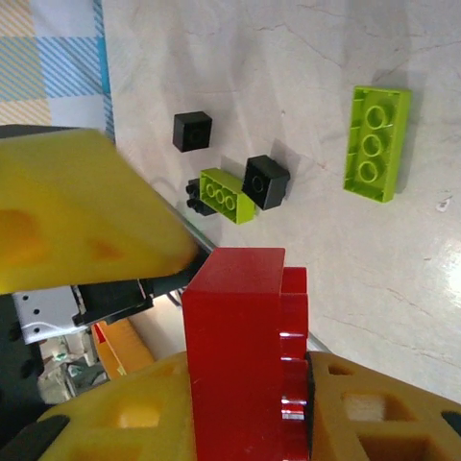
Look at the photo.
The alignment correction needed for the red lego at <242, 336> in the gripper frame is 0.1 inches to the left and 0.8 inches up.
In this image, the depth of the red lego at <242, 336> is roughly 2.9 inches.
